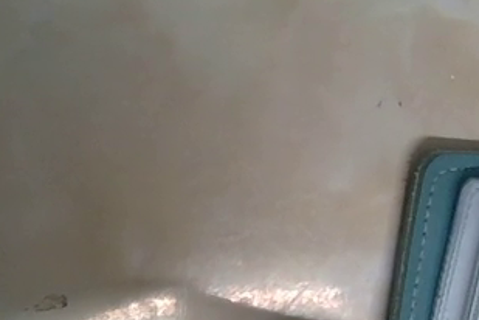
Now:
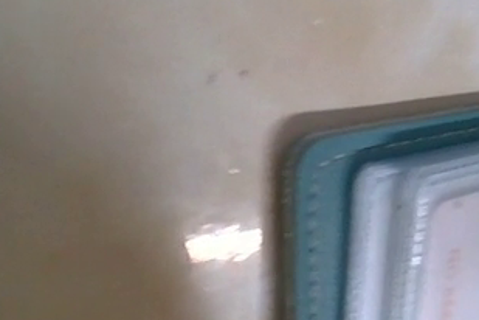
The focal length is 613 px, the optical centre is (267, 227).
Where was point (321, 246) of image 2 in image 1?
[432, 232]
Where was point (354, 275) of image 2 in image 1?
[452, 258]
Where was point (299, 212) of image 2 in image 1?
[421, 204]
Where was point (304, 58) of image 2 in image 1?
[440, 99]
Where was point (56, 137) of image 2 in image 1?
[282, 124]
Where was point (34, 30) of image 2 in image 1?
[286, 56]
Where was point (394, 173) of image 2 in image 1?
out of view
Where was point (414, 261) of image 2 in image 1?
out of view
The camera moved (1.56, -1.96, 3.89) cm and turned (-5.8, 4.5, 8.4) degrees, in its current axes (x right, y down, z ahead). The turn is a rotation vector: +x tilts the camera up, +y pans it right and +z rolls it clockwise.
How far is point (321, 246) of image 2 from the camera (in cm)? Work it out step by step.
Same point in image 1: (432, 232)
Lens distortion: small
With the camera's turn undone = (432, 232) rotated by (5.8, -4.5, -8.4) degrees = (377, 150)
Parallax in y = 150 − 246 = -96 px
Pixels from centre = 150 − 227 = -77 px
Depth = (focal length × move down − pixels from centre × move ahead) ÷ parallax = (613 × (-1.96) − (-77) × 3.89) ÷ (-96) = (-1201.48 − (-299.53)) ÷ (-96) = -901.95 ÷ (-96) = 9.4 cm
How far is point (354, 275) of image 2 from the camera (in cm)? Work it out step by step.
Same point in image 1: (452, 258)
Lens distortion: small
With the camera's turn undone = (452, 258) rotated by (5.8, -4.5, -8.4) degrees = (399, 173)
Parallax in y = 173 − 275 = -102 px
Pixels from centre = 173 − 227 = -54 px
Depth = (focal length × move down − pixels from centre × move ahead) ÷ parallax = (613 × (-1.96) − (-54) × 3.89) ÷ (-102) = (-1201.48 − (-210.06)) ÷ (-102) = -991.42 ÷ (-102) = 9.7 cm
